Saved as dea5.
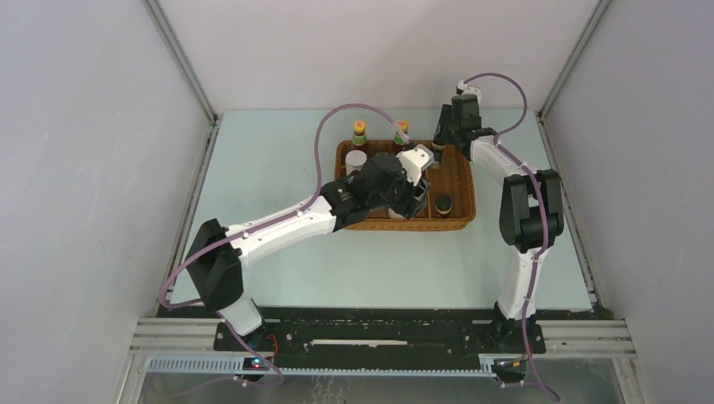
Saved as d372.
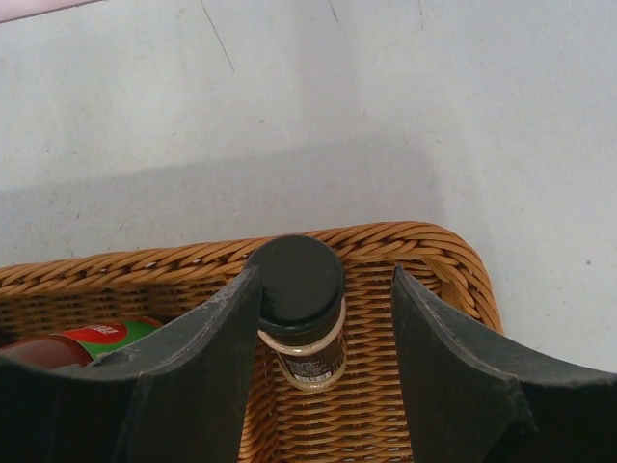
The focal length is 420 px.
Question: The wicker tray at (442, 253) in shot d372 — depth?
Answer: Along the camera's viewing axis, the wicker tray at (442, 253) in shot d372 is 19.1 centimetres out.

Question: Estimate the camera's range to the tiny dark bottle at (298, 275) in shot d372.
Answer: Along the camera's viewing axis, the tiny dark bottle at (298, 275) in shot d372 is 15.2 centimetres out.

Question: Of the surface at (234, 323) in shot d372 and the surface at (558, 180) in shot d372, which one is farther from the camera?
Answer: Of the surface at (558, 180) in shot d372 and the surface at (234, 323) in shot d372, the more remote from the camera is the surface at (558, 180) in shot d372.

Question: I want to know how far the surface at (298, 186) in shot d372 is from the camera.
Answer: The surface at (298, 186) in shot d372 sits 27.1 centimetres from the camera.

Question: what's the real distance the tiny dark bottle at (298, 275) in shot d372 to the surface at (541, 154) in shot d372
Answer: From the tiny dark bottle at (298, 275) in shot d372 to the surface at (541, 154) in shot d372 it is 17.9 centimetres.

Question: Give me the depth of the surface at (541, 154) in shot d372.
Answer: The surface at (541, 154) in shot d372 appears at a camera distance of 24.1 centimetres.

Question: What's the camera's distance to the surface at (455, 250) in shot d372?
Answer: Looking through the camera, the surface at (455, 250) in shot d372 is about 18.8 centimetres away.

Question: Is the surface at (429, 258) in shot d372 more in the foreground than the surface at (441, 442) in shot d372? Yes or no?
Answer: no

